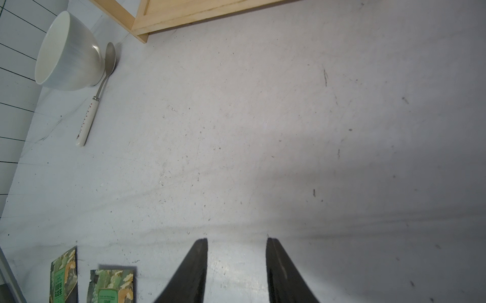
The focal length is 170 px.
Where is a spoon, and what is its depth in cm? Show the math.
Location: (110, 56)
Edges: (81, 146), (114, 46)
Apparent size = √((114 − 81)² + (146 − 46)²) = 105 px
Real size ≈ 17.3 cm
Depth = focal length × real size / apparent size = 170 × 17.3 / 105 = 28.0 cm
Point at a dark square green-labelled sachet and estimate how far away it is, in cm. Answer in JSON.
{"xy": [110, 288], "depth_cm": 19.6}
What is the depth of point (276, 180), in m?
0.141
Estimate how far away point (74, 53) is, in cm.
25.7
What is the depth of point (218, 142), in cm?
17.4
